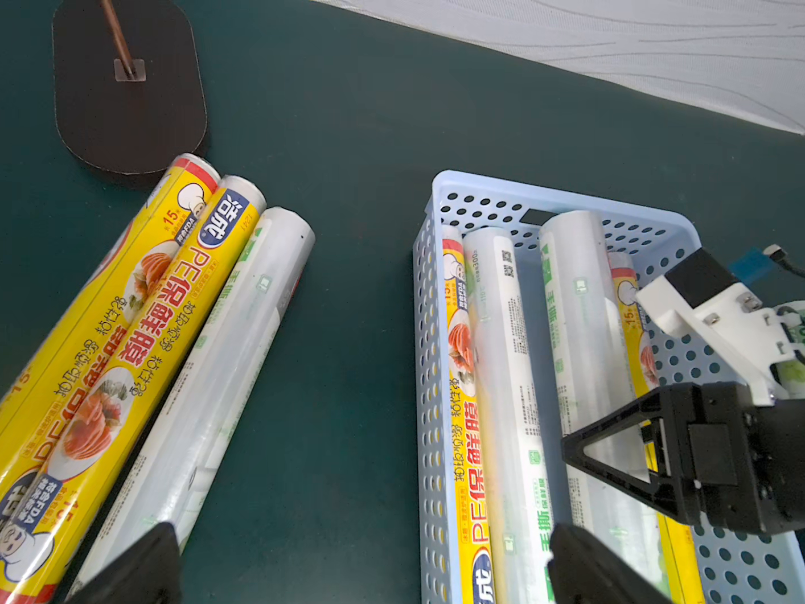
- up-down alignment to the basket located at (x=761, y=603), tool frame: Down: 19.8 centimeters
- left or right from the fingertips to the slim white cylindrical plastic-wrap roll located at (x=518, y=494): Right
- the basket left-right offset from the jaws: Right: 27.8 centimeters
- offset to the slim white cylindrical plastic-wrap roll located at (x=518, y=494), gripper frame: Right: 10.4 centimeters, then down: 12.8 centimeters, then forward: 12.8 centimeters
